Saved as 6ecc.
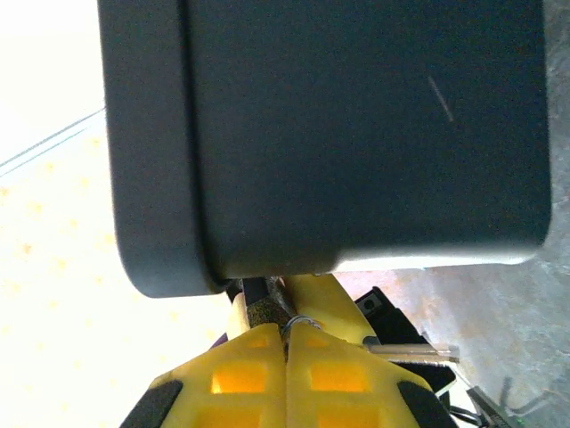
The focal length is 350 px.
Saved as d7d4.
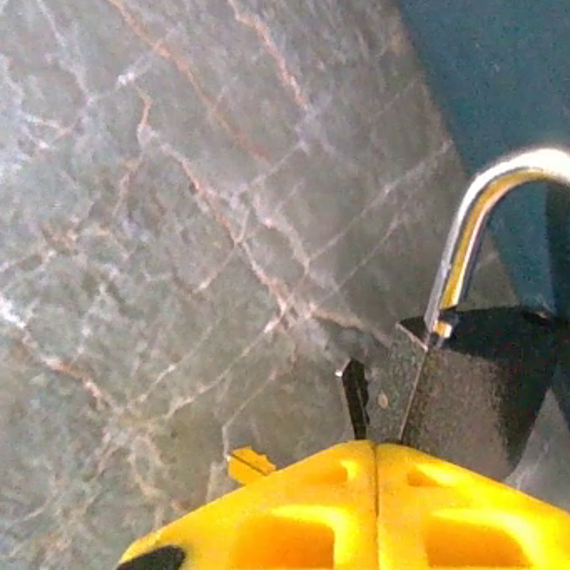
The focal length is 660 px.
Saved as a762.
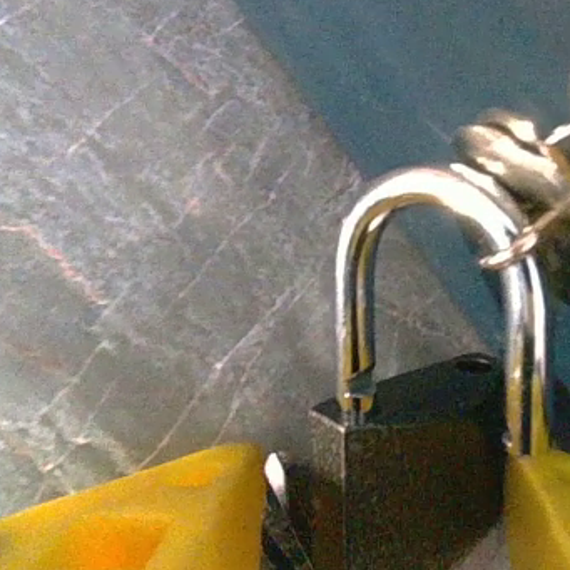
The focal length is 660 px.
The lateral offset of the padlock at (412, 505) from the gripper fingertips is 0.3 cm to the right.
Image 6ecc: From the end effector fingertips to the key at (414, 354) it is 8.8 cm.
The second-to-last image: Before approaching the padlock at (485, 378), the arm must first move 1.5 cm to the right and 1.2 cm up.
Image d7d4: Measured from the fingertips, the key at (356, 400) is 1.7 cm away.
